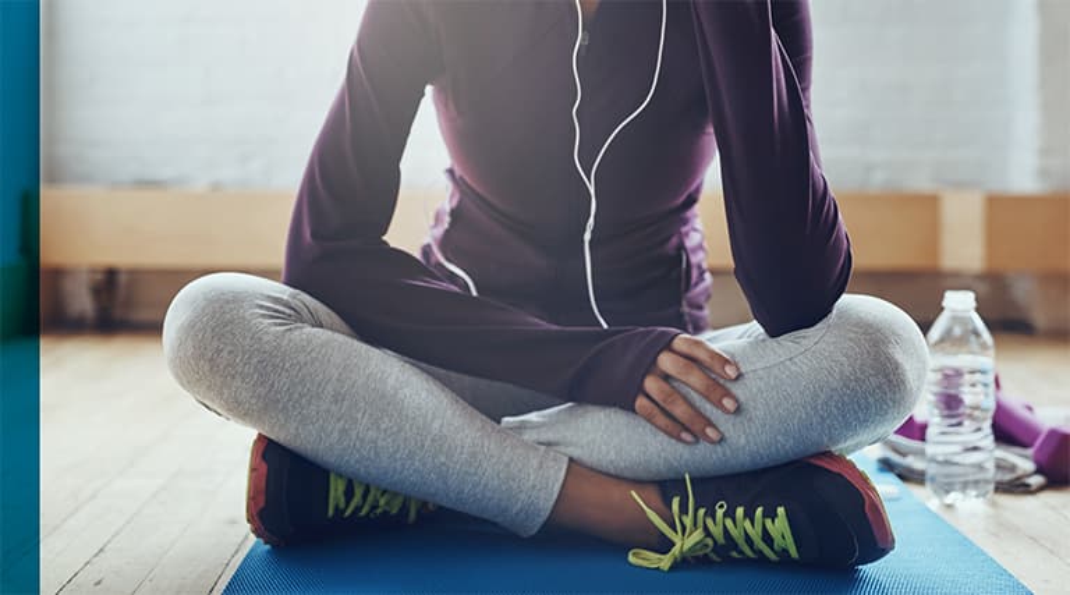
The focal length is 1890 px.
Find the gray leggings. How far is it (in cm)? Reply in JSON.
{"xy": [514, 424], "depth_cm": 163.7}
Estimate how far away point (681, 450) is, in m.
1.56
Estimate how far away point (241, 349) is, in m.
1.56
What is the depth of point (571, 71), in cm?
169.6
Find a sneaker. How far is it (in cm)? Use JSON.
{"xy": [773, 517], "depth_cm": 154.1}
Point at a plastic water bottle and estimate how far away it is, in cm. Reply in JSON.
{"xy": [959, 403], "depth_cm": 194.7}
